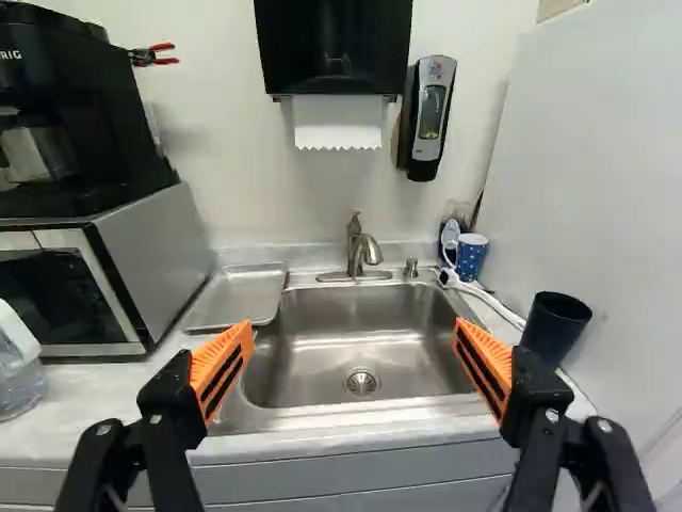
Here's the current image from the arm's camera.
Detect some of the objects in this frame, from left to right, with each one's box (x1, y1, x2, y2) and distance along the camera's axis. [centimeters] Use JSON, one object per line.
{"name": "silver microwave", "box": [0, 183, 213, 357], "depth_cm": 46.9}
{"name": "red handled pliers", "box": [128, 43, 180, 67], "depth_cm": 54.1}
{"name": "metal tray", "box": [182, 262, 288, 334], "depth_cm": 77.7}
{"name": "stainless steel sink", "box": [209, 269, 485, 435], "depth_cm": 84.4}
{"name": "black paper towel dispenser", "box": [254, 0, 412, 100], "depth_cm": 48.2}
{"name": "metal faucet", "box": [316, 212, 392, 283], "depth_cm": 64.0}
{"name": "blue patterned cup", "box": [455, 234, 489, 283], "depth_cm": 76.5}
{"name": "black cup", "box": [520, 291, 592, 368], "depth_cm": 43.6}

